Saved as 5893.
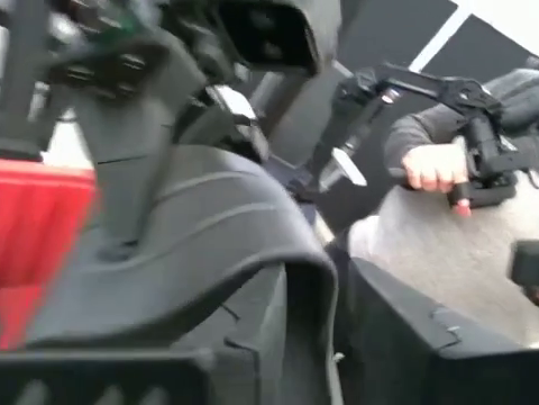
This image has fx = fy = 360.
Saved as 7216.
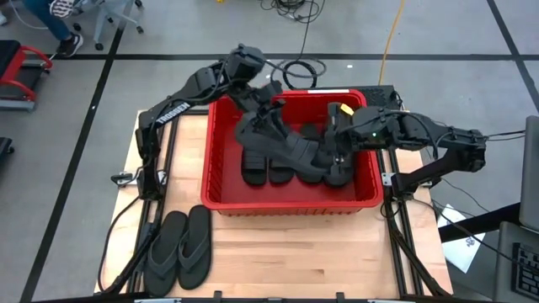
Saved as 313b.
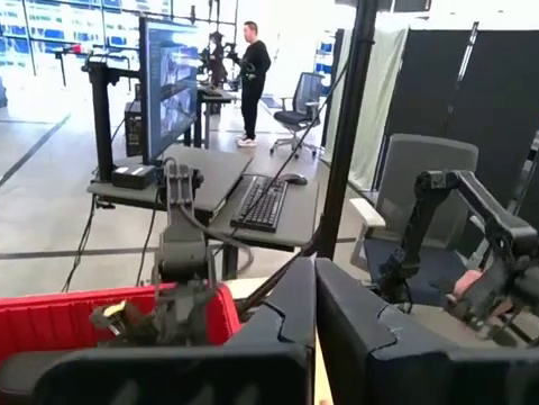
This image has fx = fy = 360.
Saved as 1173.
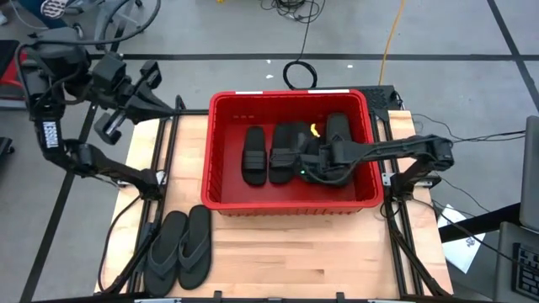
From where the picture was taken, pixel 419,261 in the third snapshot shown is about 39.7 inches away.
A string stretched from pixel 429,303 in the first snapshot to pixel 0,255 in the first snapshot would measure 19.8 inches.
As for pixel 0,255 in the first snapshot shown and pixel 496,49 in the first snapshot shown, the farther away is pixel 496,49 in the first snapshot shown.
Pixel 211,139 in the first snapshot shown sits 7.0 inches from the camera.
